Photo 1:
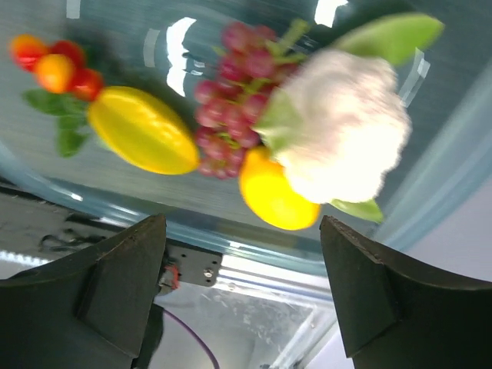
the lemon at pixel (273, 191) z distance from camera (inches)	9.7
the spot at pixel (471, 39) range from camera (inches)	9.0
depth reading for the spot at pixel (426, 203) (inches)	12.7
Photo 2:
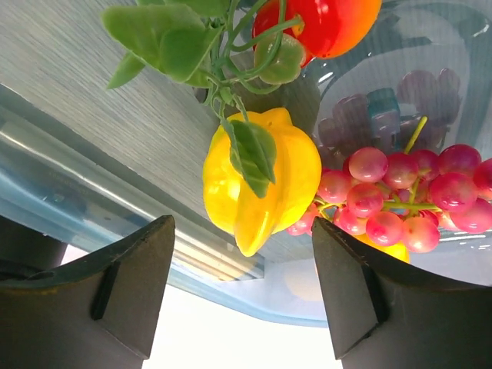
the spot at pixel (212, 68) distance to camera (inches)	4.0
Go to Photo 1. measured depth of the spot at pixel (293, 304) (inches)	17.5
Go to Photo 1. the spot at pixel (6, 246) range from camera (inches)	15.7
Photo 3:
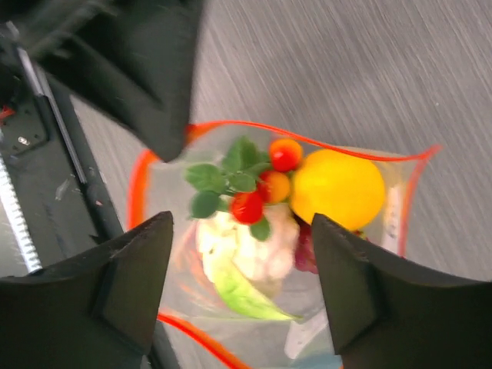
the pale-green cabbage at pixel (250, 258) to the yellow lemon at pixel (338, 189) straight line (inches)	3.3
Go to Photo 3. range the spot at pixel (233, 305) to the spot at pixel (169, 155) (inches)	5.3
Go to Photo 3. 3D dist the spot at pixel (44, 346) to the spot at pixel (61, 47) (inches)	4.4
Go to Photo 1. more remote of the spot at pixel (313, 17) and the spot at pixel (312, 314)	spot at pixel (312, 314)
